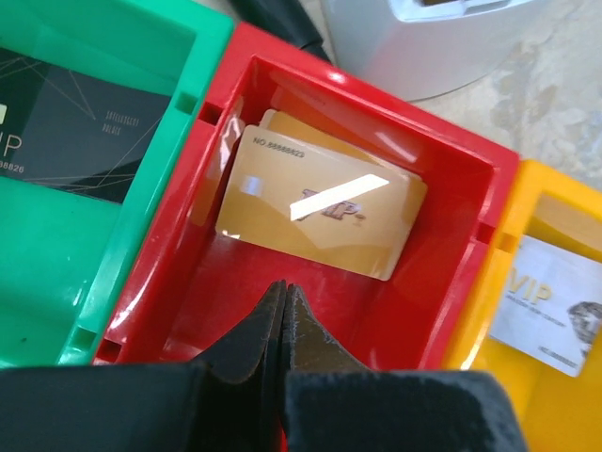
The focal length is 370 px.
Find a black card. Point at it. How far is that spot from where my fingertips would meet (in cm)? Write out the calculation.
Where the fingertips would meet: pixel (286, 289), depth ≈ 14.8 cm
Black card: pixel (76, 123), depth ≈ 16.9 cm
Forward = object depth - fingertip depth = 16.9 - 14.8 = 2.1 cm
Right of the fingertips ≈ -9.9 cm
Down from the fingertips ≈ -7.3 cm
Distance = √(forward² + right² + down²) = √(2.1² + (-9.9)² + (-7.3)²) = 12.5 cm
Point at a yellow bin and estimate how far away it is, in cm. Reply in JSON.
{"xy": [555, 198], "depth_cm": 14.5}
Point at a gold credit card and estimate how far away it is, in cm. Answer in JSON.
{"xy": [320, 212], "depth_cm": 17.7}
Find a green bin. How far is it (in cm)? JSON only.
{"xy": [114, 265], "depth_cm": 12.6}
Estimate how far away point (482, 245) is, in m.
0.14
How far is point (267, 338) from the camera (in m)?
0.09
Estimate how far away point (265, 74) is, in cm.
14.1
